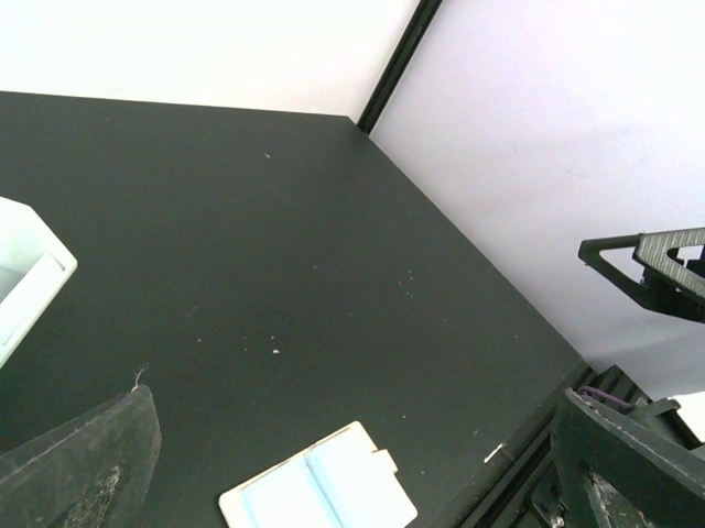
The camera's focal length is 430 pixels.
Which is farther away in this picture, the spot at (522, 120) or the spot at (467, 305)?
the spot at (522, 120)
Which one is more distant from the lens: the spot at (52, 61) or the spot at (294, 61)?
the spot at (294, 61)
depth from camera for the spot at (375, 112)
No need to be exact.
approx. 99 centimeters
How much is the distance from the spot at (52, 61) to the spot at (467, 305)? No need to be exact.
approx. 67 centimeters
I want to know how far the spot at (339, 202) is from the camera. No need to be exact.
approx. 72 centimeters
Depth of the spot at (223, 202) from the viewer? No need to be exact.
approx. 59 centimeters
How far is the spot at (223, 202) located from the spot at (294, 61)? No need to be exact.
approx. 36 centimeters
